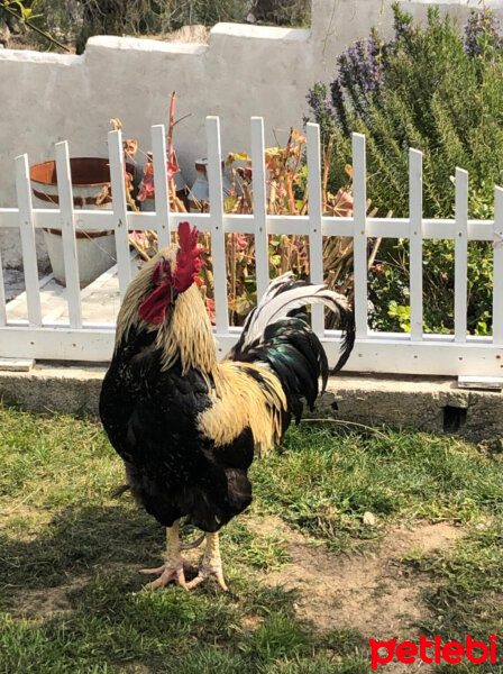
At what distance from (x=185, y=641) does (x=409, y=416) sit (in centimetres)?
204

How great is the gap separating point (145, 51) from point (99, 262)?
1785 millimetres

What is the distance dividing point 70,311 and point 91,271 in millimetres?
2037

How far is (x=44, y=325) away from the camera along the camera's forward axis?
5535 mm

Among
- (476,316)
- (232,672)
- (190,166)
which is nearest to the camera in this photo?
(232,672)

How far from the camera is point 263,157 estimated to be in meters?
5.00

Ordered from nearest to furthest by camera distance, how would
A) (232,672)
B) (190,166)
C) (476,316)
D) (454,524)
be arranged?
(232,672) → (454,524) → (476,316) → (190,166)

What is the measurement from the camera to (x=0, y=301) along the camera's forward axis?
5.48 meters

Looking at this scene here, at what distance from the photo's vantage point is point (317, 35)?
293 inches

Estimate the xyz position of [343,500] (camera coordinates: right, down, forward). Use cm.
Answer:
(44, 78, 461)

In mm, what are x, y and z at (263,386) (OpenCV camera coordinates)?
(52, 218, 4191)

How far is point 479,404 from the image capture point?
16.7 feet

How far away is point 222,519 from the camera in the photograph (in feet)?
12.9

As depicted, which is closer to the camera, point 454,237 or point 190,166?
point 454,237

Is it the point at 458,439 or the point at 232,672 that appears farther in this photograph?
the point at 458,439

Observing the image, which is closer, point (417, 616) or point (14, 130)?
point (417, 616)

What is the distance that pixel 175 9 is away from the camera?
1167 cm

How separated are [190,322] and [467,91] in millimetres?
3174

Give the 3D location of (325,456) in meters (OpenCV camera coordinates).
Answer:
(0.38, 0.62, 4.98)

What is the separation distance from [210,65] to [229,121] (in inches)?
18.3

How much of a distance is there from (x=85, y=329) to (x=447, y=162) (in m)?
2.32

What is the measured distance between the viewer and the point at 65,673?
345 centimetres

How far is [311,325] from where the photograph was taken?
5277 mm
